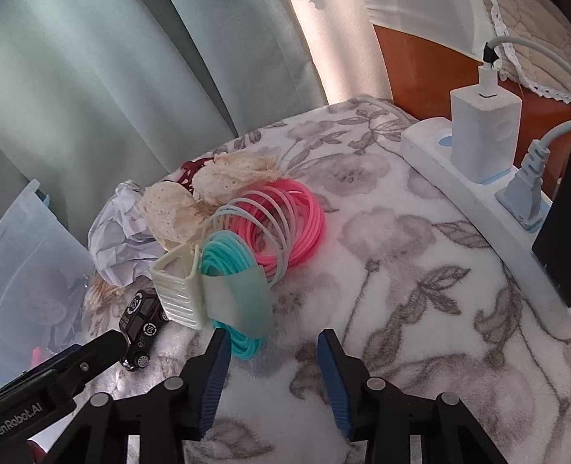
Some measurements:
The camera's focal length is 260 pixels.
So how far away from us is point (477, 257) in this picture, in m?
0.122 m

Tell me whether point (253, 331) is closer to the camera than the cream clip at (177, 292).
yes

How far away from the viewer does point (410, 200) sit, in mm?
170 mm

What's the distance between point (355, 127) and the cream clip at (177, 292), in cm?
24.8 cm

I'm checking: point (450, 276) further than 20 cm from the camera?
no

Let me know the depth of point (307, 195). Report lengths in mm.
166 mm

